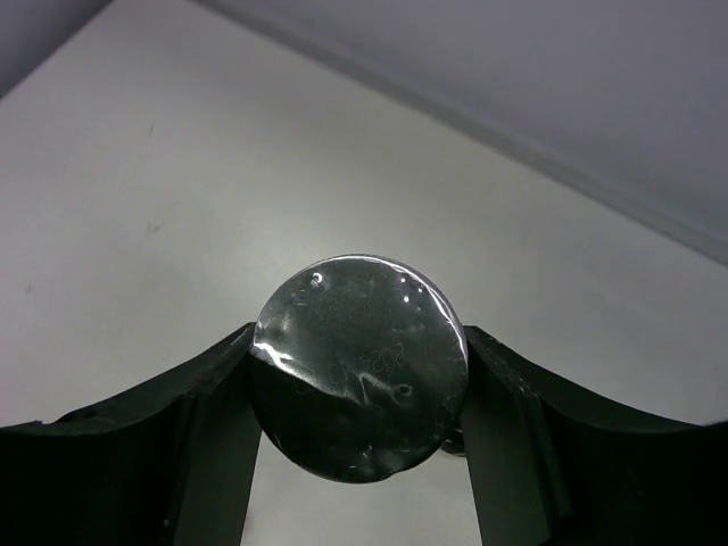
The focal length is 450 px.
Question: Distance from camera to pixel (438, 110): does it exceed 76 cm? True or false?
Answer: False

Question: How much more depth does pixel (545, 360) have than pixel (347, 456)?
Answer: Pixel (545, 360) sits 32.0 cm further back.

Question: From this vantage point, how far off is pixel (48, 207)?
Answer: About 49.7 cm.

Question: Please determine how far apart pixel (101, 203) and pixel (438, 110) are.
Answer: Best guess: 40.6 cm.

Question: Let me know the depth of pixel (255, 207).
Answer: Somewhere near 49.3 cm.

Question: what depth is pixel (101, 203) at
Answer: Its depth is about 49.8 cm.

